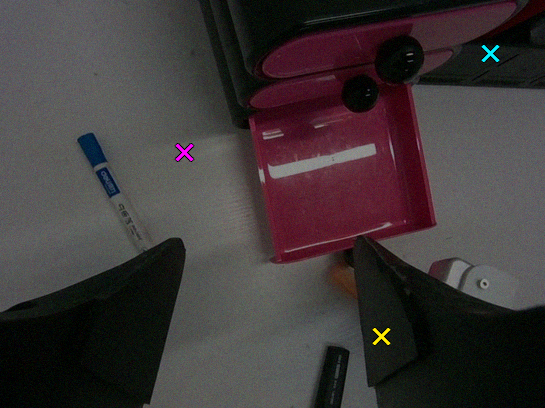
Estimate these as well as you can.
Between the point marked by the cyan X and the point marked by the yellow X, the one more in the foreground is the point marked by the yellow X.
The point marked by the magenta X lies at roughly 331 mm from the camera.
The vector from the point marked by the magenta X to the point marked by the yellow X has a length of 277 mm.
